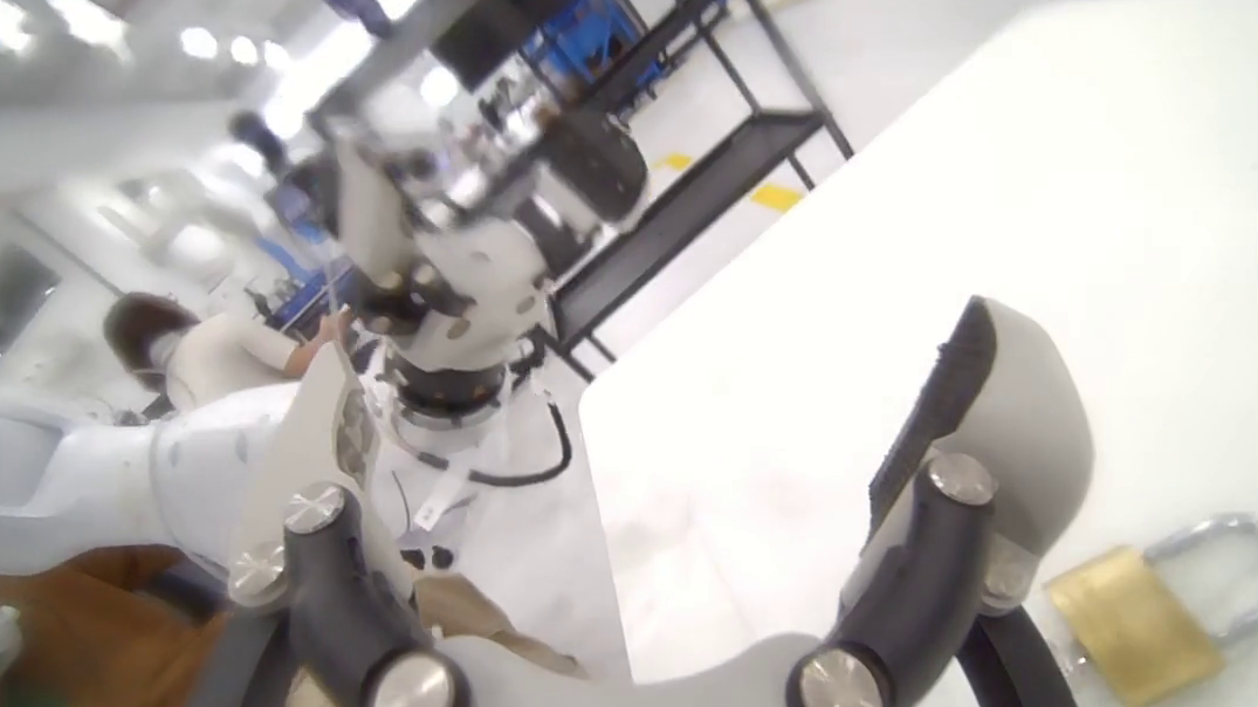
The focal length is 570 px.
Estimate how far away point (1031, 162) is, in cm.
38.0
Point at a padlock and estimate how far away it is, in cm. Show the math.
Location: (1121, 611)
Edges: (1160, 541), (1223, 666)
Size in the image = sqrt((1223 - 1160)**2 + (666 - 541)**2) = 140 px
True size ~ 4.4 cm
Distance = focal length * true size / size in the image = 570 * 4.4 / 140 = 17.9 cm
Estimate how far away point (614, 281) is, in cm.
133.6
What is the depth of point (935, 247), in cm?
38.5
